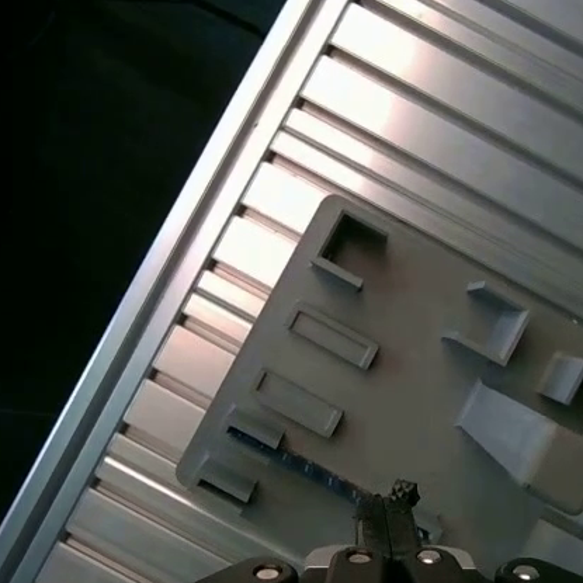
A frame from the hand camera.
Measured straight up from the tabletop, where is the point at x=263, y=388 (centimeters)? It's 1.6 centimetres up.
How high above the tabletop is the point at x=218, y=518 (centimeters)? It's 0.0 centimetres up.
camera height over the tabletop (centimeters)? It's 35.8 centimetres up.
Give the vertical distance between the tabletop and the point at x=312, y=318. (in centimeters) It's 1.5 centimetres up.
